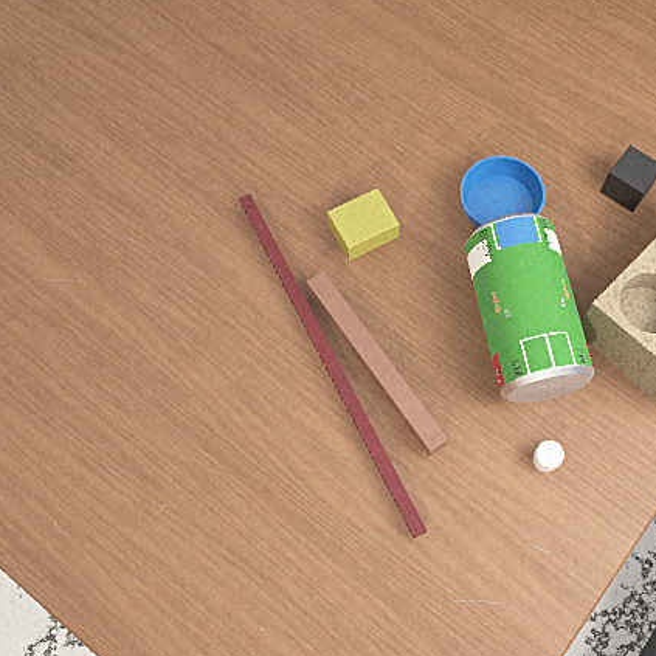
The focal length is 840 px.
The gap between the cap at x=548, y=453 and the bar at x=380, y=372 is 6.2 cm.
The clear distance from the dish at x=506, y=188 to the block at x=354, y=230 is 5.0 cm.
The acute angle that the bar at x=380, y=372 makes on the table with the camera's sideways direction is 56 deg.
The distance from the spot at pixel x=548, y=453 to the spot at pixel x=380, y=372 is 12.9 cm.
